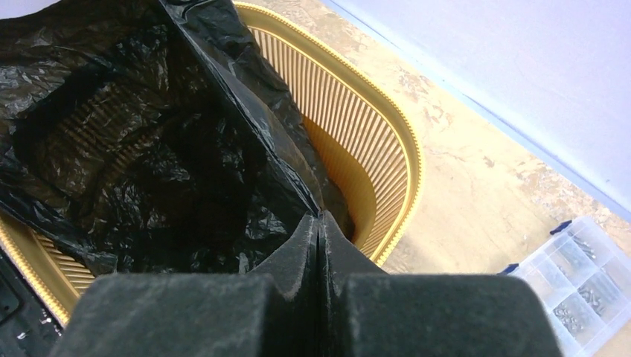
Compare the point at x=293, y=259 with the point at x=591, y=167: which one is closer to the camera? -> The point at x=293, y=259, by the look of it.
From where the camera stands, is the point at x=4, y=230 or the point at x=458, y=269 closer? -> That would be the point at x=4, y=230.
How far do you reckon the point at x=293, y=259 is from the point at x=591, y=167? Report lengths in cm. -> roughly 67.0 centimetres
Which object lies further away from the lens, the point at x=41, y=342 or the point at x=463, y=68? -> The point at x=463, y=68 is farther.
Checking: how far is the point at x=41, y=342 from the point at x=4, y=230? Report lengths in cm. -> About 35.4 centimetres, straight-line.
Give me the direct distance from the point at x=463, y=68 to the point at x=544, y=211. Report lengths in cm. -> Around 29.0 centimetres.
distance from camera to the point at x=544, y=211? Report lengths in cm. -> Roughly 53.4 centimetres.
